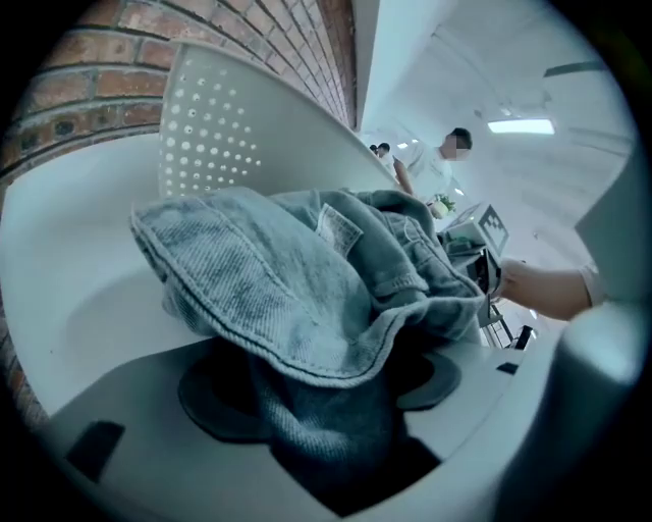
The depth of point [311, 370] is 6.3 centimeters.
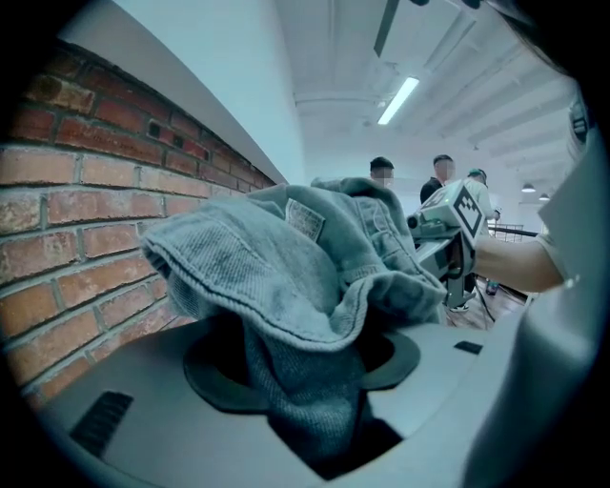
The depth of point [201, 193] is 36.2 centimeters.
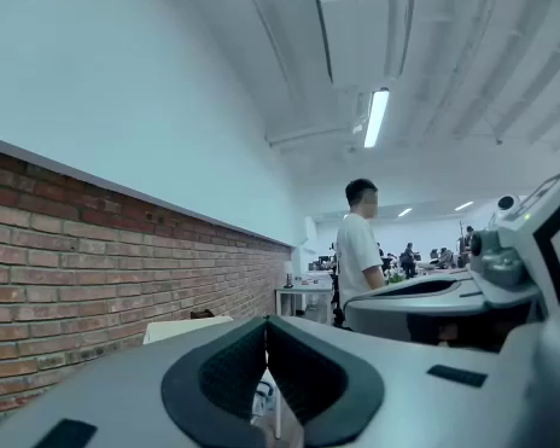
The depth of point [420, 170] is 324.0 centimeters.
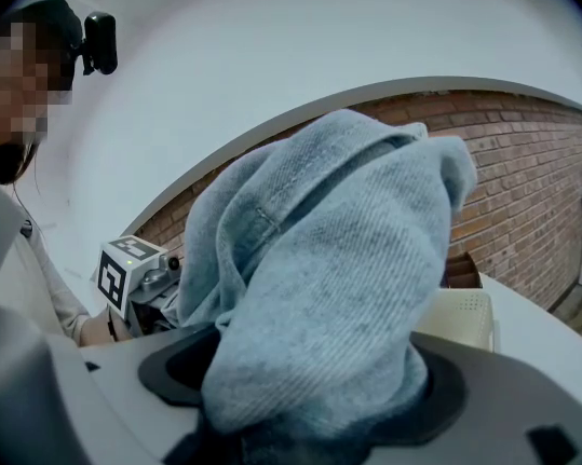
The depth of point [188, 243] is 9.0 centimeters.
